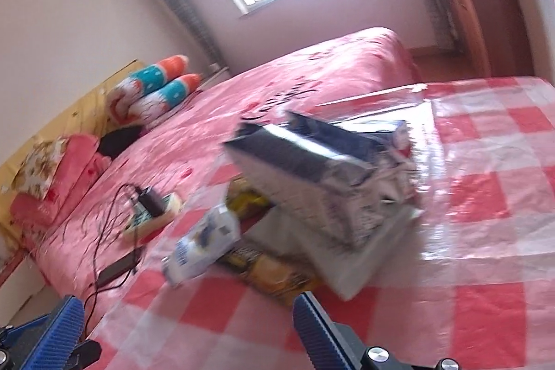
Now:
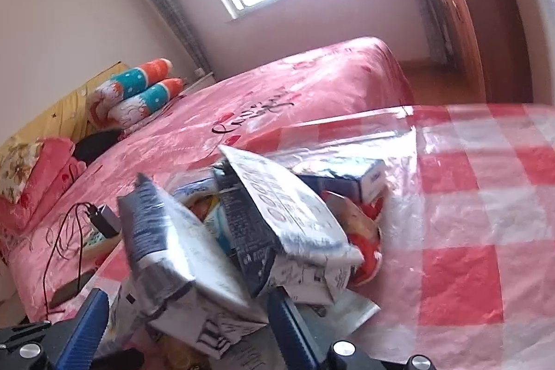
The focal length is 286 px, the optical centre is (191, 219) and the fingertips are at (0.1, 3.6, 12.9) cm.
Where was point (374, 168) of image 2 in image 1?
[401, 125]
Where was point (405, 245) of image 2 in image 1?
[431, 176]
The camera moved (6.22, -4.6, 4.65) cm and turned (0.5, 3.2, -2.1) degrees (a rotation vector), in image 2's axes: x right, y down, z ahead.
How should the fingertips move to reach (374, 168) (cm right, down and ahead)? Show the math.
In image 1: (401, 125)
Lens distortion: too large to triangulate
Depth ≈ 18.6 cm
Right of the camera ≈ 14.1 cm
Down from the camera ≈ -4.0 cm
Offset = (right, down, depth) - fingertips = (14.1, -4.0, 18.6) - (0.1, 3.6, 12.9) = (14.0, -7.6, 5.7) cm
Between the fingers? no
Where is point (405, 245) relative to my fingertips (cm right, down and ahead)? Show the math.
In image 1: (431, 176)
Lens distortion: too large to triangulate
Depth ≈ 15.0 cm
Right of the camera ≈ 14.2 cm
Down from the camera ≈ 1.7 cm
Offset = (right, down, depth) - fingertips = (14.2, 1.7, 15.0) - (0.1, 3.6, 12.9) = (14.1, -1.9, 2.1) cm
Between the fingers? no
